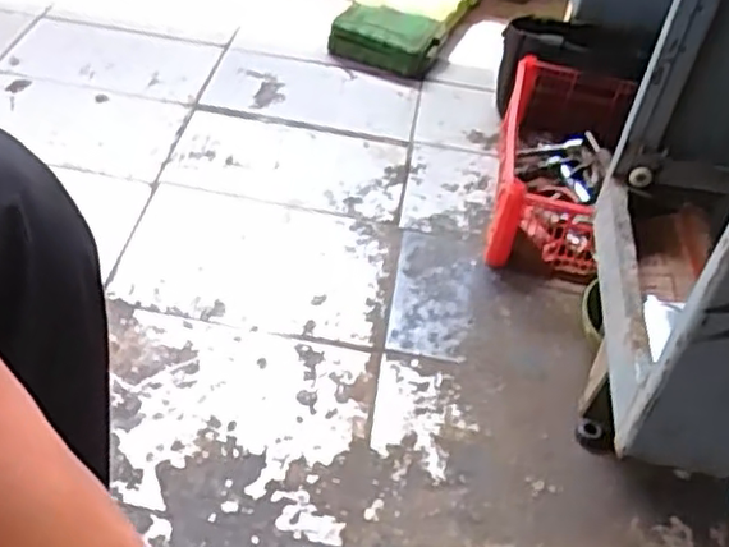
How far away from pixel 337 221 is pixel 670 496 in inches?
24.14

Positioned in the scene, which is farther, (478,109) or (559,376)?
(478,109)

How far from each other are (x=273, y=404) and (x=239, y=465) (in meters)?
0.095

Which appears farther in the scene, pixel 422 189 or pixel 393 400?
pixel 422 189

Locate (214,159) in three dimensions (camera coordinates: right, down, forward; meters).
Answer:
(-0.258, -0.196, 1.407)

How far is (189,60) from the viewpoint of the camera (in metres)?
1.604

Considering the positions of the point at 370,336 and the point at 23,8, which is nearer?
the point at 370,336

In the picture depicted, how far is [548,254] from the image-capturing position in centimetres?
126.8

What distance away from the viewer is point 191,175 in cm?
138.9

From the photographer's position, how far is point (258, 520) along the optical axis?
3.033ft

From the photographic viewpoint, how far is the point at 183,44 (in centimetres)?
163.5

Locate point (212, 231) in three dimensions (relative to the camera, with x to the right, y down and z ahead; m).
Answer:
(-0.236, -0.065, 1.279)

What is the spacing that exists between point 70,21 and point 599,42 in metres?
1.027

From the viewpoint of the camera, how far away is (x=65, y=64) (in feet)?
4.921

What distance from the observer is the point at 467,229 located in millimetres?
1332

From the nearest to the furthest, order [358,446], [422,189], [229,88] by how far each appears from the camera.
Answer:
[358,446] < [422,189] < [229,88]

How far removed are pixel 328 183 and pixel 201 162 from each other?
22.3 cm

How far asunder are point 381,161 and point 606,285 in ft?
1.888

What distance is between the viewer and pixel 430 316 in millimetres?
1186

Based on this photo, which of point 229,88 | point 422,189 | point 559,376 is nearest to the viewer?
point 559,376

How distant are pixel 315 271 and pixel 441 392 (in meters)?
0.271

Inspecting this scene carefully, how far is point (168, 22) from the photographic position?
1679 mm

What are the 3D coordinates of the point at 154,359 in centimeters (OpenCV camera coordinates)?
(-27.2, 11.2, 106.1)
